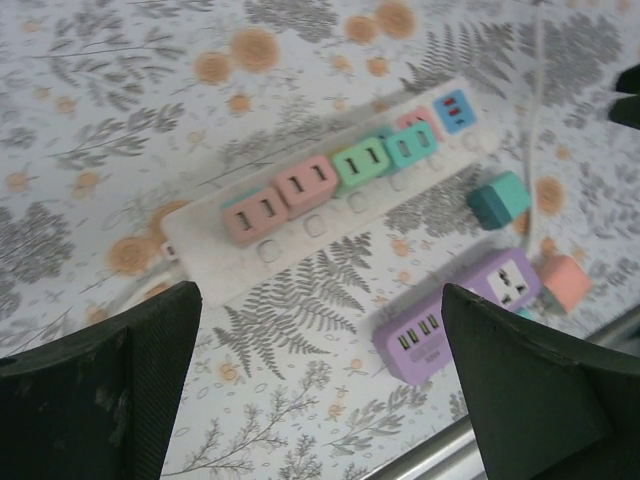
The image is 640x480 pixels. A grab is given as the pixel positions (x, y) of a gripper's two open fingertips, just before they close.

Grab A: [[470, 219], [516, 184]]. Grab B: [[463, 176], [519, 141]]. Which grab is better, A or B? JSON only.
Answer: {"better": "A", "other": "misses"}

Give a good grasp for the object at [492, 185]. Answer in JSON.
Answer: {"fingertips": [[484, 170], [516, 221]]}

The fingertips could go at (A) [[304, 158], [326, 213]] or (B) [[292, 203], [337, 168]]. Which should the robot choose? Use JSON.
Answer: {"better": "A", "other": "too_narrow"}

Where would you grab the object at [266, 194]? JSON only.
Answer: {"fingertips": [[310, 150], [340, 211]]}

